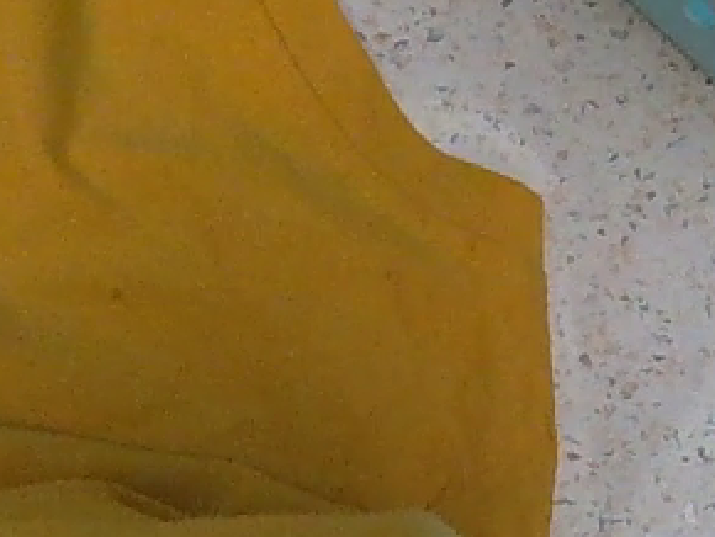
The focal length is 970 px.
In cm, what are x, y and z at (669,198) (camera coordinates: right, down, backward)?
(8.0, -1.8, -24.3)

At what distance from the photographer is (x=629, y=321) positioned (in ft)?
0.786

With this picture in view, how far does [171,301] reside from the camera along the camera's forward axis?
226 mm

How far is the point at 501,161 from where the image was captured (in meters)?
0.239

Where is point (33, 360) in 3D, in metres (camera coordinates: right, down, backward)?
(-0.071, 0.021, -0.223)

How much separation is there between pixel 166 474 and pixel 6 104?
0.288 ft

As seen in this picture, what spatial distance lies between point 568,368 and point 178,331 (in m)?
0.094

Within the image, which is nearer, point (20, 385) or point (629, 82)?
point (20, 385)

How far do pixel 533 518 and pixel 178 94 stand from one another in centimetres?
12.9

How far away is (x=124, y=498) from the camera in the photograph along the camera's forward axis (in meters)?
0.213

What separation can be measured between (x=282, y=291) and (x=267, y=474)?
42 millimetres

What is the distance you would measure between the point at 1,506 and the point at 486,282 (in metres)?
0.116

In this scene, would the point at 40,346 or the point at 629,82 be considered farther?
the point at 629,82

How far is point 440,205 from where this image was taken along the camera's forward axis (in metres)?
0.232

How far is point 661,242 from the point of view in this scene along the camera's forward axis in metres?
0.242

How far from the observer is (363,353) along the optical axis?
8.96 inches

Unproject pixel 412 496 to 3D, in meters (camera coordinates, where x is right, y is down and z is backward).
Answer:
(0.013, 0.054, -0.225)

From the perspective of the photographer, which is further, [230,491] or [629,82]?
[629,82]

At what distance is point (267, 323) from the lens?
0.227 m

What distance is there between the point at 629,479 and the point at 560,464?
1.9 cm

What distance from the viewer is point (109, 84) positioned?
0.750 feet
